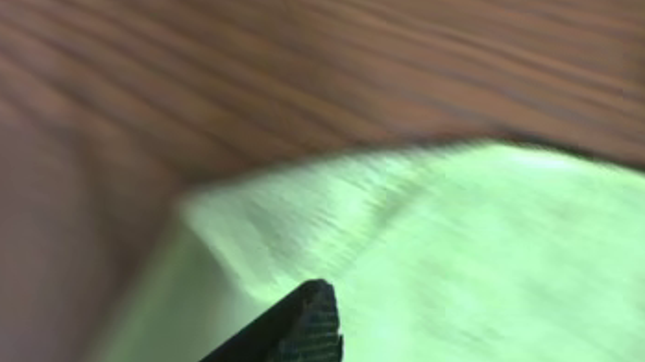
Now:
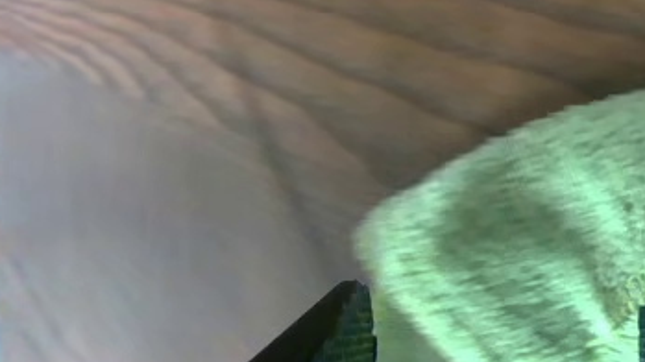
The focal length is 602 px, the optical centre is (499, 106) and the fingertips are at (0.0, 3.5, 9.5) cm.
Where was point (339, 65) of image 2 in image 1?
[177, 116]
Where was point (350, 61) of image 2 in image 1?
[188, 117]
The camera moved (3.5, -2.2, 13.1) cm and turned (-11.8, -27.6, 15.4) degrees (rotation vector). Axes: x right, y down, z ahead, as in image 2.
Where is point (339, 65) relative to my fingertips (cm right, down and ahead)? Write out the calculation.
Match in image 1: (177, 116)
Lens distortion: small
With the camera's turn undone = (177, 116) rotated by (11.8, 27.6, -15.4) degrees = (487, 36)
Disparity in x = 487 - 339 = 148 px
Pixels from centre = 487 - 499 = -12 px
Depth = (focal length * move right - pixels from centre * move ahead) / disparity = (602 * 3.5 - (-12) * 13.1) / 148 = (2107 - (-157.2)) / 148 = 2264.2 / 148 = 15.3 cm
Right of the camera = (x - centre x) * depth / focal length = (339 - 499) * 15.3 / 602 = -4.1 cm
Down from the camera = (y - centre y) * depth / focal length = (65 - 106) * 15.3 / 602 = -1.0 cm
From the fingertips = (right, down, depth) - fingertips = (-4.1, -1.0, 15.3) - (0.0, 3.5, 9.5) = (-4.1, -4.5, 5.8) cm
Would the fingertips close on that exact spot? no
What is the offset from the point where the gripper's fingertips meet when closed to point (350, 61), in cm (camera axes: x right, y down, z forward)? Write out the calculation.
Match in image 1: (188, 117)
Lens distortion: small
With the camera's turn undone = (188, 117) rotated by (11.8, 27.6, -15.4) degrees = (495, 34)
Disparity in x = 495 - 350 = 145 px
Pixels from centre = 495 - 499 = -4 px
Depth = (focal length * move right - pixels from centre * move ahead) / disparity = (602 * 3.5 - (-4) * 13.1) / 145 = (2107 - (-52.4)) / 145 = 2159.4 / 145 = 14.9 cm
Right of the camera = (x - centre x) * depth / focal length = (350 - 499) * 14.9 / 602 = -3.7 cm
Down from the camera = (y - centre y) * depth / focal length = (61 - 106) * 14.9 / 602 = -1.1 cm
From the fingertips = (right, down, depth) - fingertips = (-3.7, -1.1, 14.9) - (0.0, 3.5, 9.5) = (-3.7, -4.6, 5.4) cm
Would the fingertips close on that exact spot? no
